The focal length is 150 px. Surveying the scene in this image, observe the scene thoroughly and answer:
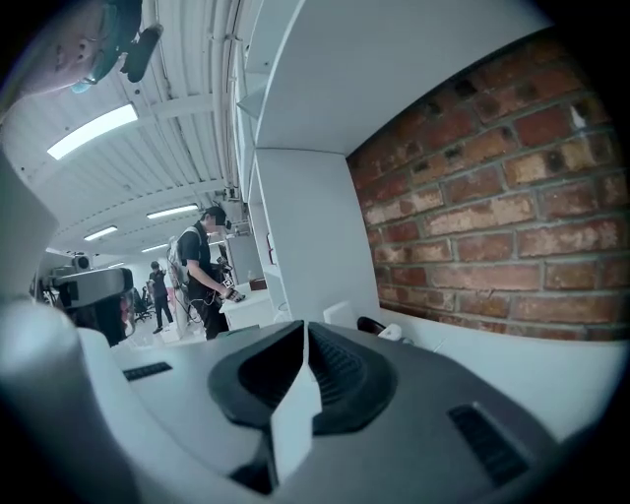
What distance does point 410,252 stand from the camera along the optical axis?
1.073ft

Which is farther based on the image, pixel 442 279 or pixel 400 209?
pixel 400 209

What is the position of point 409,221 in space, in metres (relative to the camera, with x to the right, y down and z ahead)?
(0.251, -0.070, 0.316)

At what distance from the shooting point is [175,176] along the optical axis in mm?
2098

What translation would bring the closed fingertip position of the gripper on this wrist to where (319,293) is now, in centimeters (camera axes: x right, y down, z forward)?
(3.4, 3.1, 17.7)

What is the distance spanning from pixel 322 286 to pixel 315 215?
14.4 centimetres

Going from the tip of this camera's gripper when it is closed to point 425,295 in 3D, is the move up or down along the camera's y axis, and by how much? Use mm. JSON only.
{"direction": "down", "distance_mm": 59}

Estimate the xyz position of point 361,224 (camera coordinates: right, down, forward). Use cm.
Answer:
(13.5, -6.2, 34.2)

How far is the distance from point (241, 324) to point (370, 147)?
126.3 cm

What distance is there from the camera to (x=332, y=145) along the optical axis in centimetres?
29.7

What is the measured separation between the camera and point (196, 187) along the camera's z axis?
260.3 centimetres

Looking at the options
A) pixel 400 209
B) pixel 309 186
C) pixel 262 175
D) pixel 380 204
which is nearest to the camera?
pixel 262 175

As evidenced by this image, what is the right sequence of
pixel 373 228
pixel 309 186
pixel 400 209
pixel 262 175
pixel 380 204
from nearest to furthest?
1. pixel 262 175
2. pixel 309 186
3. pixel 400 209
4. pixel 380 204
5. pixel 373 228

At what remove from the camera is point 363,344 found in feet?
0.24

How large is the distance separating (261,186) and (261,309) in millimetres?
1035

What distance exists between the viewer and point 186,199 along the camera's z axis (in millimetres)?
2827

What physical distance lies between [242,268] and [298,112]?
2466 mm

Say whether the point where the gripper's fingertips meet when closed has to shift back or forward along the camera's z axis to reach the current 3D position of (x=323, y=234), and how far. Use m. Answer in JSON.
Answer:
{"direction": "forward", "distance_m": 0.190}

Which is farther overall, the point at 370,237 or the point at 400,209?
the point at 370,237

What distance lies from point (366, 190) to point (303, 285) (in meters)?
0.34

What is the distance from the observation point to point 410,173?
0.908 ft

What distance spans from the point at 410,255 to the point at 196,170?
3361 millimetres

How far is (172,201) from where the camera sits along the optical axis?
8.674 feet

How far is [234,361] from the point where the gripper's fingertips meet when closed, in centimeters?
6.0

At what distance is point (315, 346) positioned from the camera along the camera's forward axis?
9.4 cm

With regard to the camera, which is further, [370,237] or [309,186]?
[370,237]

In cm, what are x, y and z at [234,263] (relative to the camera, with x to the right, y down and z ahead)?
(-116.9, 20.6, 232.5)
